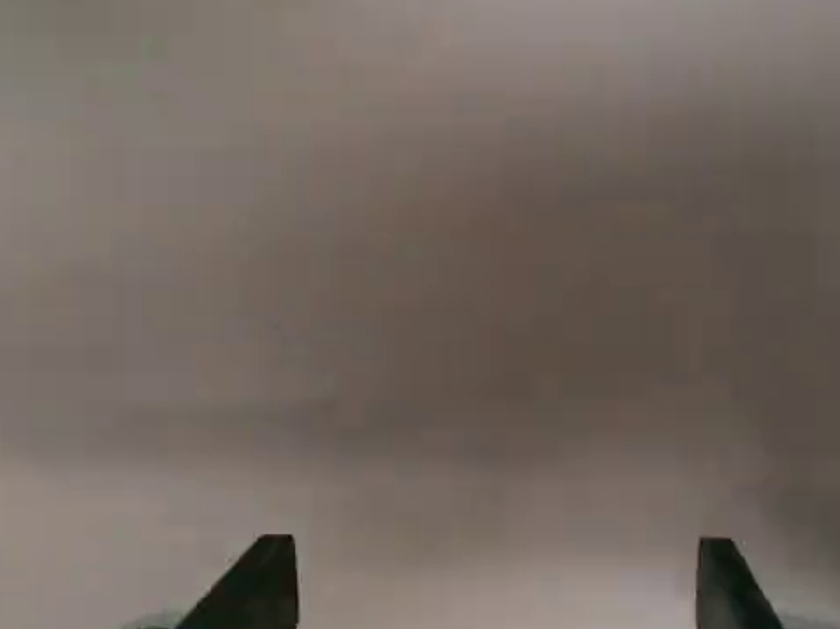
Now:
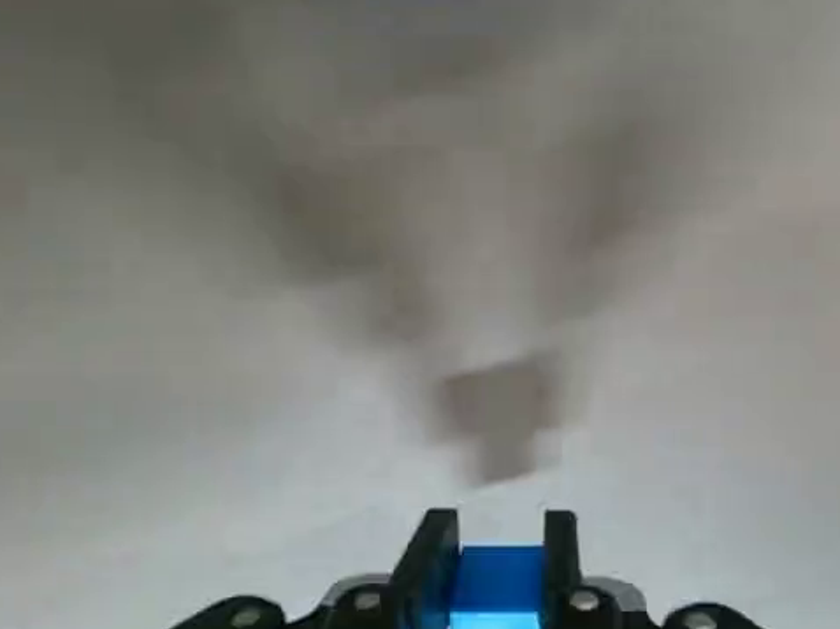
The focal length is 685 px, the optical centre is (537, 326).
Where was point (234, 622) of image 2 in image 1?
on the gripper
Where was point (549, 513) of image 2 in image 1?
on the gripper
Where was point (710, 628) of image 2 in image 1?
on the gripper
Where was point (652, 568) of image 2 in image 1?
out of view
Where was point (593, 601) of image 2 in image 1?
on the gripper
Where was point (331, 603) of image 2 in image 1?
on the gripper
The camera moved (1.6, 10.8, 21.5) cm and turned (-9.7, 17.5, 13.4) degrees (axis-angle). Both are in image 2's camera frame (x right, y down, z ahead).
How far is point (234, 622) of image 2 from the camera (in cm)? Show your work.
Match in image 1: it moves with the camera, so can't triangulate
Estimated depth ≈ 10.1 cm
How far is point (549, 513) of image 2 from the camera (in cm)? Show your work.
Match in image 1: it moves with the camera, so can't triangulate
Estimated depth ≈ 14.6 cm
